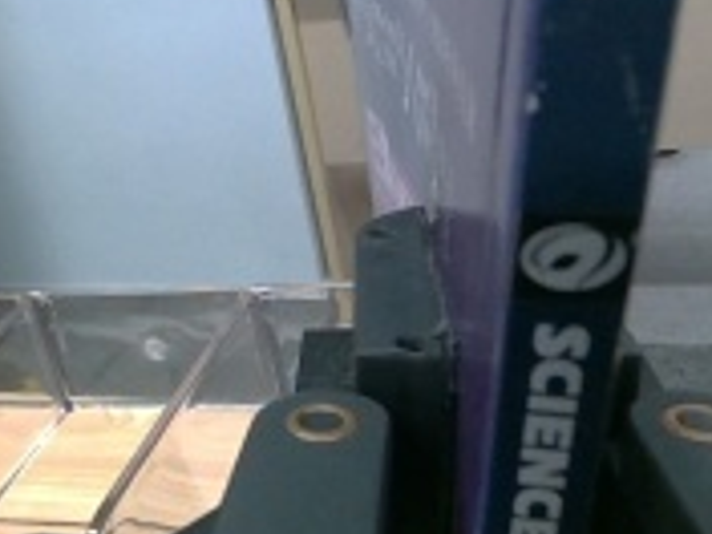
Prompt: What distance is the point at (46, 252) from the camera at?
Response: 1.721 metres

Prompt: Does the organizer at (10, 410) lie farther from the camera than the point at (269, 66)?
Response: Nope

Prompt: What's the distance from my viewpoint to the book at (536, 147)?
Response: 0.053 metres

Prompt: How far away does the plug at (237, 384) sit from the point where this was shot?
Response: No plug in view

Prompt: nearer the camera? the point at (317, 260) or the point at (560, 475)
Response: The point at (560, 475)

